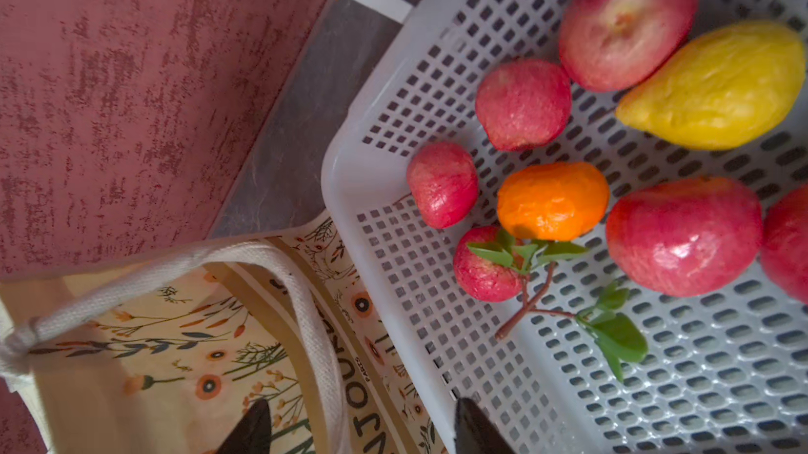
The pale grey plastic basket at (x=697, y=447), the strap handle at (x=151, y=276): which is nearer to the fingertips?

strap handle

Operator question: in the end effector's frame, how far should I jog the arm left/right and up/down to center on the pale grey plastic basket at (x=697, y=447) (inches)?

8.4 to the right / 4.7 down

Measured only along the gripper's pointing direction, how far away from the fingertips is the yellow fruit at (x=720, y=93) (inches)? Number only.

3.8

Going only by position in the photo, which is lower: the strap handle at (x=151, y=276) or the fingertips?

the fingertips

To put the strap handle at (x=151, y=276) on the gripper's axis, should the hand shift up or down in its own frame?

down

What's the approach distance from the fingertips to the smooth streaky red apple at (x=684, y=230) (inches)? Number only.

3.0

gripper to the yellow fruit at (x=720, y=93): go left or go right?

right

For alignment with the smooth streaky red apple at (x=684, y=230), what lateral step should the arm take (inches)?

6.2 to the right

